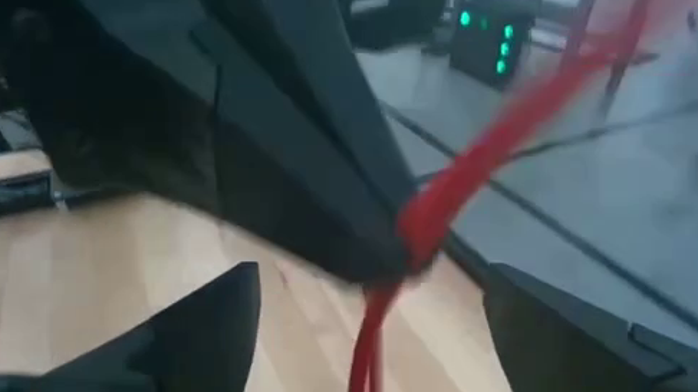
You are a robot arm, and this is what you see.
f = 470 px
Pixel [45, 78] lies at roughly 0.08m from the camera.
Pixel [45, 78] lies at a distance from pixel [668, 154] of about 3.24m.
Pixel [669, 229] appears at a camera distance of 2.13m.
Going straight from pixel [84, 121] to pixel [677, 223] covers 2.58m.
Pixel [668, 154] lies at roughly 2.72m from the camera.
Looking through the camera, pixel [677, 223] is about 2.16m away.
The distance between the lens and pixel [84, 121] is 0.09m.
